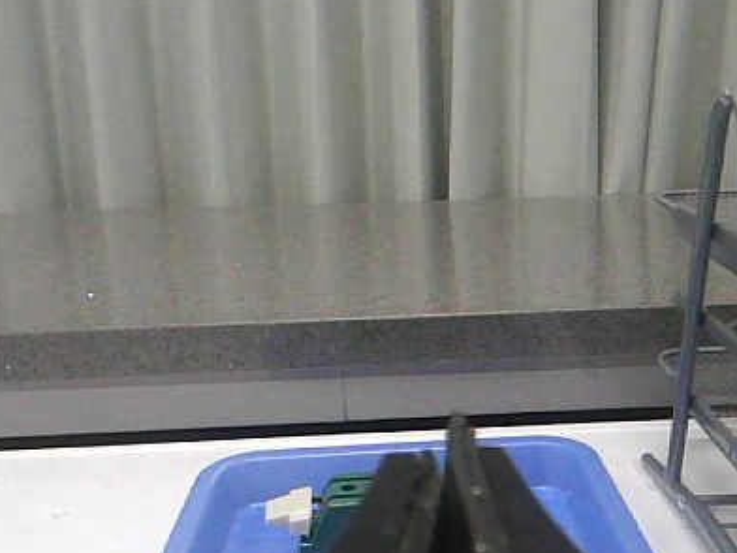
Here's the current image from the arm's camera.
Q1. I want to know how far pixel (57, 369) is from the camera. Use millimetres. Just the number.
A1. 733

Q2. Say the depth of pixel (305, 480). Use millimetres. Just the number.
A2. 621

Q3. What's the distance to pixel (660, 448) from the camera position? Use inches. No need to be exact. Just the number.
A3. 26

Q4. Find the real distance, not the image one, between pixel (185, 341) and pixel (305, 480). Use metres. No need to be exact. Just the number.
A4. 0.17

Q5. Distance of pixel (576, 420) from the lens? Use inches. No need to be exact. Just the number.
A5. 29

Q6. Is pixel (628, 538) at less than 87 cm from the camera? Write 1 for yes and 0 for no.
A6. 1

